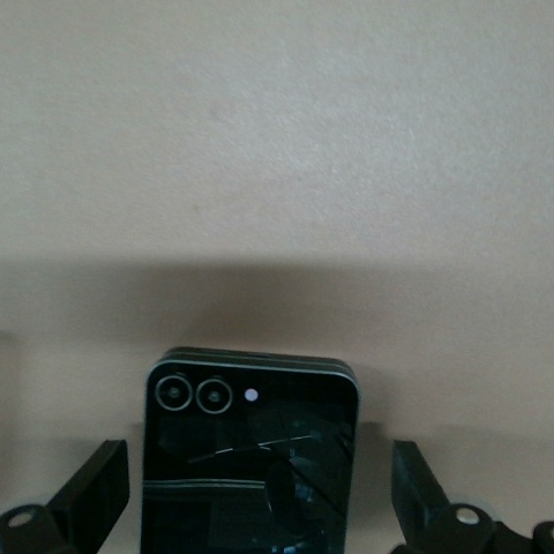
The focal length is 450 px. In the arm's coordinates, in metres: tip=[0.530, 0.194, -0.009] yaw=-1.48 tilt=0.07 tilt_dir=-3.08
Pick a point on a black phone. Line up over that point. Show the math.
Black phone: pixel (251, 432)
Where the gripper would land: (260, 451)
Offset right in the image ~ -0.002 m
Offset up in the image ~ 0.015 m
Image right, in the arm's axes = (cos(yaw), sin(yaw)) = (cos(-1.48), sin(-1.48)) = (0.091, -0.996)
Image up, in the arm's axes = (-sin(yaw), cos(yaw)) = (0.996, 0.091)
Move = offset right * image right + offset up * image up = -0.002 * (0.091, -0.996) + 0.015 * (0.996, 0.091) = (0.015, 0.003) m
New position = tip + move = (0.530, 0.194) + (0.015, 0.003) = (0.545, 0.197) m
Distance to move = sqrt(0.015**2 + 0.003**2) = 0.015 m
Lined up to begin with (within 0.02 m)? 0.015 < 0.02, so yes
